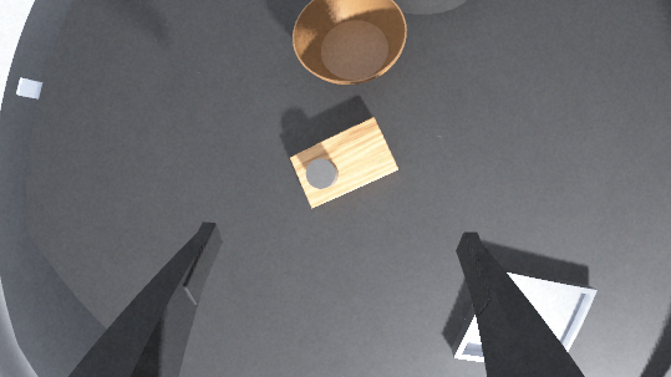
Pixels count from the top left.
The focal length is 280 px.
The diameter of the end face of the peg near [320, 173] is 0.019 m.
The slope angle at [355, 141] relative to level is 0 degrees.
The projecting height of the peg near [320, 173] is 0.011 m.
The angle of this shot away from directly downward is 11 degrees.
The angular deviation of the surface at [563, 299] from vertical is 90 degrees.
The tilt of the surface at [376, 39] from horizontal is 1 degree.
